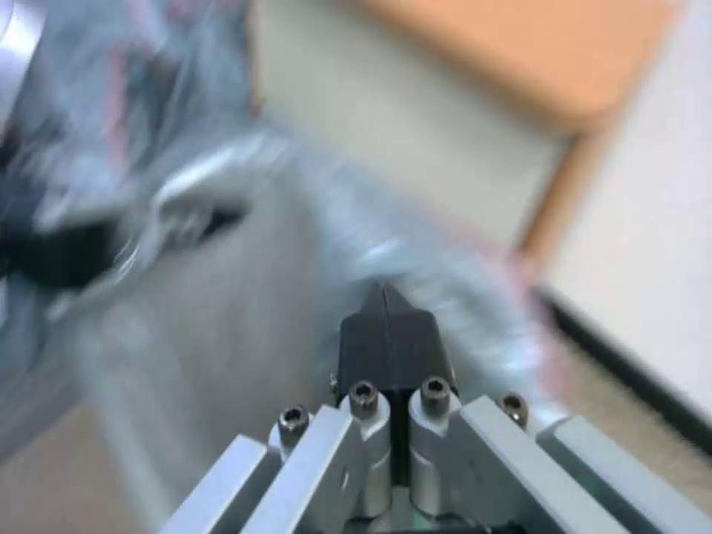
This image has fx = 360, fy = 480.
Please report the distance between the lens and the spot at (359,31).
Estimated at 13 inches.
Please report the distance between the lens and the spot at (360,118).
Estimated at 15 inches.
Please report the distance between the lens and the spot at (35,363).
Estimated at 21 inches.
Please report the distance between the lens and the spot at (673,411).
Estimated at 27 inches.
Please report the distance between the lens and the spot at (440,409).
Estimated at 4 inches.
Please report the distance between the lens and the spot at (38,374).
Estimated at 21 inches.
